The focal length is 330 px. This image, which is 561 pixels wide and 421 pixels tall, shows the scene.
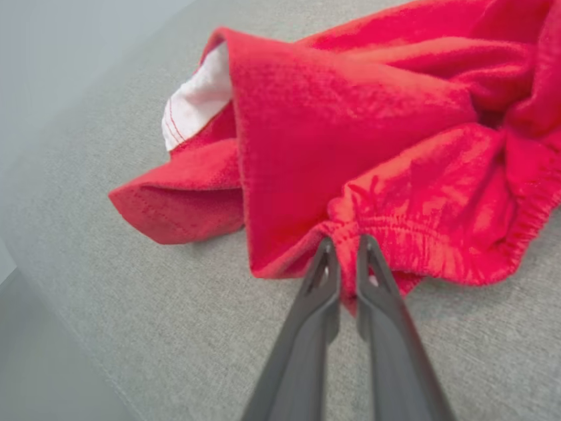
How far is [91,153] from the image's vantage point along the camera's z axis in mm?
351

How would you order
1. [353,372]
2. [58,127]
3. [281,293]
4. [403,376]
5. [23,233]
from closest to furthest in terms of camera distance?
[403,376]
[353,372]
[281,293]
[23,233]
[58,127]

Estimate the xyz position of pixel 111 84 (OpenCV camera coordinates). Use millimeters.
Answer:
(-204, -154, 440)

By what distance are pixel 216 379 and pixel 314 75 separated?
14.9cm

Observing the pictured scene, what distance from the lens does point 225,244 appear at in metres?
0.205

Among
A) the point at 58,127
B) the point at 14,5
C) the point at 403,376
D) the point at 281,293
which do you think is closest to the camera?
the point at 403,376

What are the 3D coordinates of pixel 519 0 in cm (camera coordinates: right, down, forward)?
(8.9, -7.9, 11.0)

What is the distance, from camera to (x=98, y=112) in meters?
0.399

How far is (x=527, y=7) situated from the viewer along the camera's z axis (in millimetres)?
109

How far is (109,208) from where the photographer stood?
28.6 cm

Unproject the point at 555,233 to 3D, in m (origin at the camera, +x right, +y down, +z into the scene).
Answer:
(0.115, 0.010, 0.121)

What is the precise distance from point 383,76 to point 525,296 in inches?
4.05

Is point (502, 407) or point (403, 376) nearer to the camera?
point (403, 376)

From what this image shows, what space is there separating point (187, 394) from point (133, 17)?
91.0 cm

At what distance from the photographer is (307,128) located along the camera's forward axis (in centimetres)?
12.2

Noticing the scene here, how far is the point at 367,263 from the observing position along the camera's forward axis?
8.7 cm

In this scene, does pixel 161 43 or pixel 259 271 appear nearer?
pixel 259 271

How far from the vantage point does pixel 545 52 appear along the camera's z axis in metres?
0.101

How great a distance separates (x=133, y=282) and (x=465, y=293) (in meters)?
0.202

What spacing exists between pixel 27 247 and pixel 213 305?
0.777ft

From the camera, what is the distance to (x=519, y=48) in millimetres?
114
